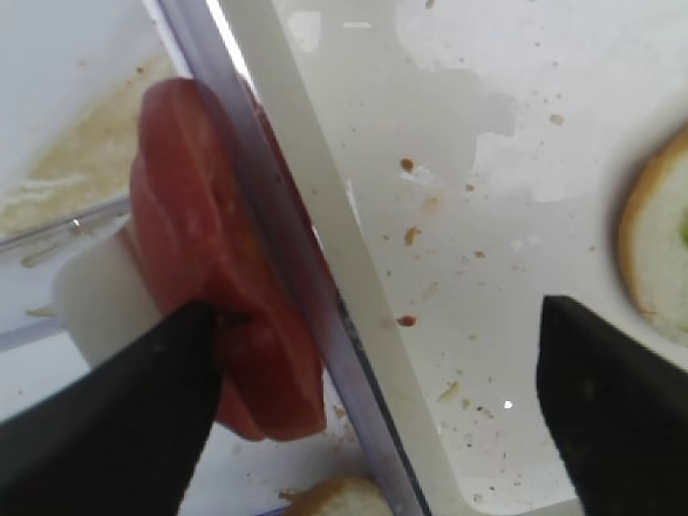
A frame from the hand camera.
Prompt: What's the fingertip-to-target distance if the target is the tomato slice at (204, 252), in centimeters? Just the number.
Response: 4.1

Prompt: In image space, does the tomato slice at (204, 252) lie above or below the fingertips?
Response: above

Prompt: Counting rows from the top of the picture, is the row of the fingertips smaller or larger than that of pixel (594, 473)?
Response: smaller

